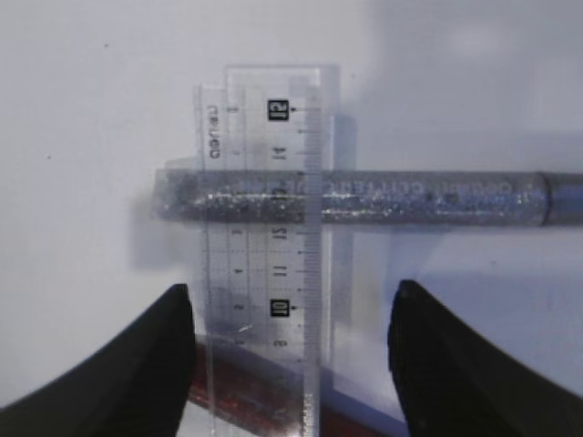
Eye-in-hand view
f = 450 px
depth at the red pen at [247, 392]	0.13 m
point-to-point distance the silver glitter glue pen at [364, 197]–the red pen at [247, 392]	0.07 m
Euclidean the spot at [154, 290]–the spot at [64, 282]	0.03 m
